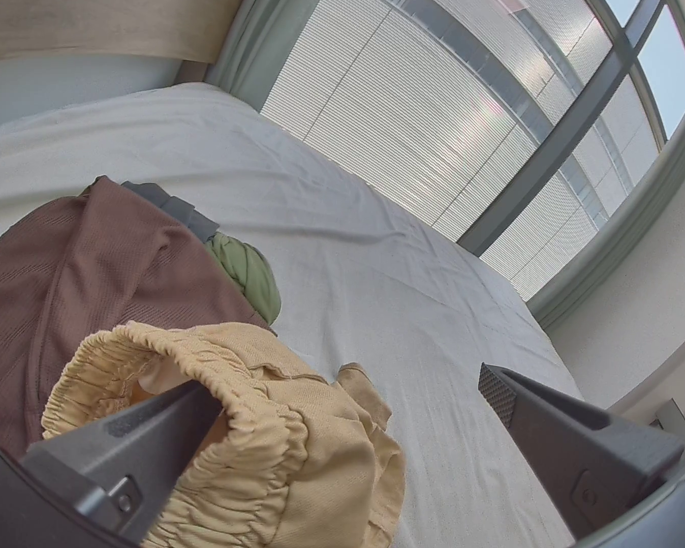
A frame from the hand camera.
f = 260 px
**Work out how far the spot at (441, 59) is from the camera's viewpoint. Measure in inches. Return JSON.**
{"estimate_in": 35.4}

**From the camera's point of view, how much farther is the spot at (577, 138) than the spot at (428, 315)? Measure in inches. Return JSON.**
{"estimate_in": 15.9}

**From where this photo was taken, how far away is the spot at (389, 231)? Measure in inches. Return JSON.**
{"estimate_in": 31.5}

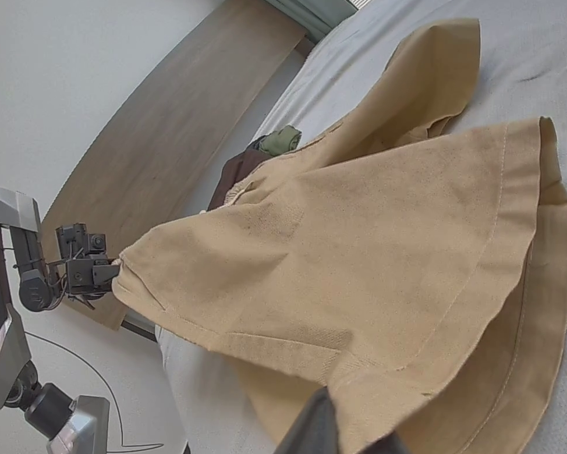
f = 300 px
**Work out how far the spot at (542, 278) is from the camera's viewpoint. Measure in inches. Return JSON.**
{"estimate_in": 4.1}

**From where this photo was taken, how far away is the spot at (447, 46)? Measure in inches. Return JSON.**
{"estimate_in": 8.1}

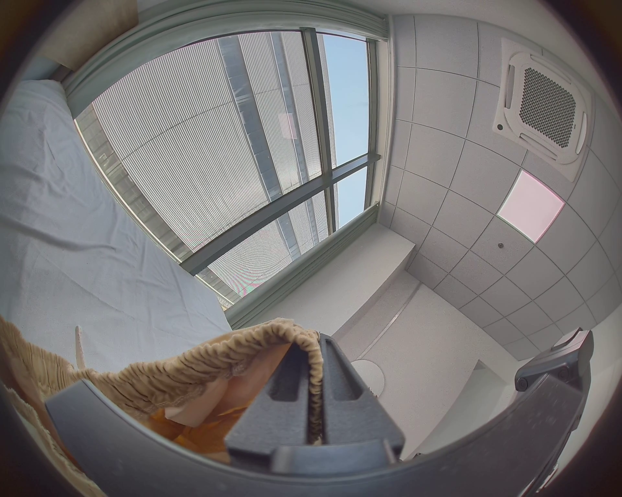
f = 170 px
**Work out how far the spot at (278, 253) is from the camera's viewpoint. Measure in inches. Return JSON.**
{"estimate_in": 72.9}

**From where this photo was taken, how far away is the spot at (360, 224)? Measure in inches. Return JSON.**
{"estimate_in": 98.5}

